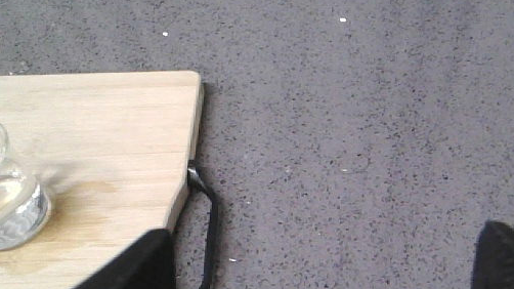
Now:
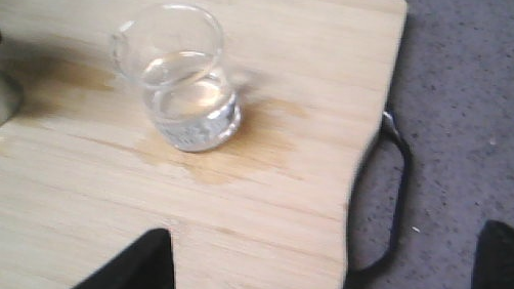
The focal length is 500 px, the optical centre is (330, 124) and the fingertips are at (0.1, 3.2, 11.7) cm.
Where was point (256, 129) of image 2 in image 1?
[68, 213]
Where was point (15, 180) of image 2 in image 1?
out of view
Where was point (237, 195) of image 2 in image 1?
[53, 276]
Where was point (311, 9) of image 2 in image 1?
[113, 97]
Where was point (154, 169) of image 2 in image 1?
out of view
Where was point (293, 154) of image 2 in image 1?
[106, 225]
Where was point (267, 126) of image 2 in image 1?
[79, 208]
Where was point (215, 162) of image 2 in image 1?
[30, 252]
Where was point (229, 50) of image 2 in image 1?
[35, 150]
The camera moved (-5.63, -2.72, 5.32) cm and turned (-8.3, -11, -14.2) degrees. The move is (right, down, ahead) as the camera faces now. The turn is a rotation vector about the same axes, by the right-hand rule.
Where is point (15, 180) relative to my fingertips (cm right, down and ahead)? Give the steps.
Same point in image 1: out of view, so can't triangulate
Depth by eye ≈ 25.0 cm
Right of the camera ≈ -15.5 cm
Down from the camera ≈ 2.8 cm
Offset = (right, down, depth) - fingertips = (-15.5, 2.8, 25.0) - (0.1, 3.2, 11.7) = (-15.6, -0.4, 13.3) cm
Between the fingers? no
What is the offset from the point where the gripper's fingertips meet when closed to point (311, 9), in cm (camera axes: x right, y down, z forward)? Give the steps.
Same point in image 1: (113, 97)
Lens distortion: small
With the camera's turn undone = (113, 97) rotated by (8.3, 11, 14.2) degrees = (236, -12)
Disparity in x = 236 - 311 = -75 px
Pixels from centre = 236 - 330 = -94 px
Depth = (focal length × move right - pixels from centre × move ahead) / disparity = (500 × (-5.63) - (-94) × 5.32) / (-75) = (-2815 - (-500.08)) / (-75) = -2314.92 / (-75) = 30.9 cm
Right of the camera = (x - centre x) × depth / focal length = (311 - 330) × 30.9 / 500 = -1.2 cm
Down from the camera = (y - centre y) × depth / focal length = (9 - 124) × 30.9 / 500 = -7.1 cm
Offset = (right, down, depth) - fingertips = (-1.2, -7.1, 30.9) - (0.1, 3.2, 11.7) = (-1.3, -10.3, 19.2) cm
Between the fingers? no
